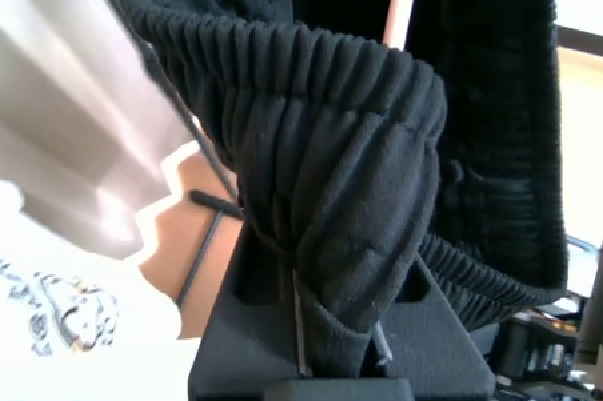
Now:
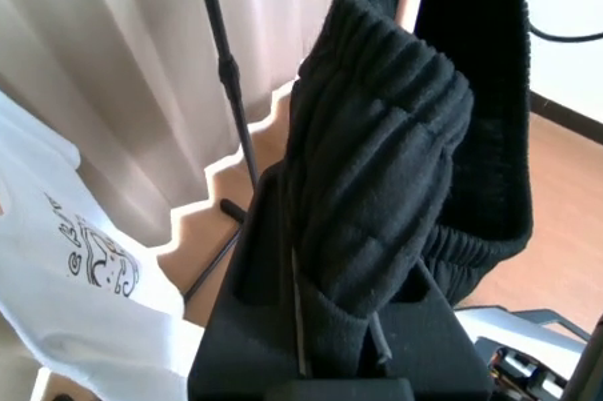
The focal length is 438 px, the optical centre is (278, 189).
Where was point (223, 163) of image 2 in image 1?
[180, 153]
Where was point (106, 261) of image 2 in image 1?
[77, 307]
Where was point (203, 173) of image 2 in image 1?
[161, 170]
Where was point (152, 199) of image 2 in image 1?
[114, 210]
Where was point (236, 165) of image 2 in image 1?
[195, 153]
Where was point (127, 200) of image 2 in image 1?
[86, 220]
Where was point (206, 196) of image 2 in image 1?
[169, 191]
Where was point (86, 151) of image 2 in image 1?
[26, 185]
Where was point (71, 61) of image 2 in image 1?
out of view
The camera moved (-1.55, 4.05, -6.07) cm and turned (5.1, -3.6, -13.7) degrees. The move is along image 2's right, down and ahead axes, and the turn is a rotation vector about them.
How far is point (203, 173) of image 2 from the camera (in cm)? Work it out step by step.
Same point in image 1: (161, 170)
Lens distortion: small
Without the rotation = (161, 170) rotated by (-5.1, 3.6, 13.7) degrees = (193, 185)
Disparity in y = 185 - 173 = 12 px
Pixels from centre = 185 - 189 = -4 px
Depth = (focal length * move down - pixels from centre * move ahead) / disparity = (438 * 4.05 - (-4) * (-6.07)) / 12 = (1773.9 - 24.28) / 12 = 1749.62 / 12 = 145.8 cm
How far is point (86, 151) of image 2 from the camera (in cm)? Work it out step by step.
Same point in image 1: (26, 185)
Lens distortion: small
Without the rotation = (26, 185) rotated by (-5.1, 3.6, 13.7) degrees = (65, 169)
Disparity in x = 65 - 86 = -21 px
Pixels from centre = 65 - 278 = -213 px
Depth = (focal length * move right - pixels from centre * move ahead) / disparity = (438 * (-1.55) - (-213) * (-6.07)) / (-21) = (-678.9 - 1292.91) / (-21) = -1971.81 / (-21) = 93.9 cm
